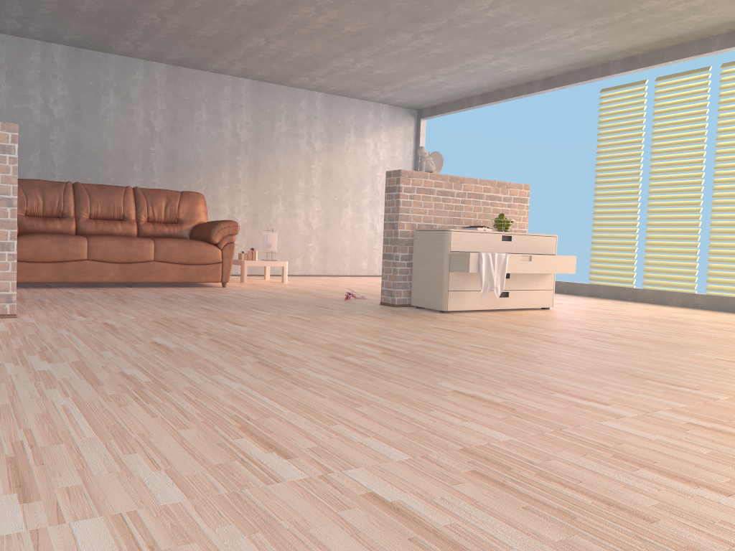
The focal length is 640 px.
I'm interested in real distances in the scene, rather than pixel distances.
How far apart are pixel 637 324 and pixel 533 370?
7.07 ft

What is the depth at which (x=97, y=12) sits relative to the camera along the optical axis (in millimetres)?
5756

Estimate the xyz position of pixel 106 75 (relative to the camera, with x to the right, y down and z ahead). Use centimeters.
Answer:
(-290, -222, 706)

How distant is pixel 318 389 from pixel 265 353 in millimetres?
685

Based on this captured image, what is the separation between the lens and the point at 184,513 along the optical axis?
112 centimetres

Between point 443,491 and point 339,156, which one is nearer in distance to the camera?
point 443,491

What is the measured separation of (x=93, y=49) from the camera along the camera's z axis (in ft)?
22.8

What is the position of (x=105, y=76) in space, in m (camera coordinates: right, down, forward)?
(-2.90, -2.21, 7.06)

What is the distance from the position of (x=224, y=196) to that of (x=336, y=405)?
20.9ft

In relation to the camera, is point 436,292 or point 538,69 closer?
point 436,292

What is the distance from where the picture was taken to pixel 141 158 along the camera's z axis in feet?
24.0

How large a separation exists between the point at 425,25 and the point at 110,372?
4.61 m

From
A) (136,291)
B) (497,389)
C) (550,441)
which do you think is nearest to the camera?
(550,441)

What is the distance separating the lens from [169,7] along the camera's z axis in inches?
219

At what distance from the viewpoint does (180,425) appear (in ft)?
5.40

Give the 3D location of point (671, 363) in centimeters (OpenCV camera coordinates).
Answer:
(137, 40, 287)

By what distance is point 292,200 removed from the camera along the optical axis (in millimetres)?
8392

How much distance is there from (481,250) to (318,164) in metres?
4.32

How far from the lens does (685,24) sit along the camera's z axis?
18.0 feet

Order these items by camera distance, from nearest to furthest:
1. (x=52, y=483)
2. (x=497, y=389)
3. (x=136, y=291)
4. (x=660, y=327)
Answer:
(x=52, y=483) → (x=497, y=389) → (x=660, y=327) → (x=136, y=291)

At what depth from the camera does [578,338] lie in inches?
141

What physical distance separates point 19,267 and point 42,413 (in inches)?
159

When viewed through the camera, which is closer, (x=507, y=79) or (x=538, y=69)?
(x=538, y=69)
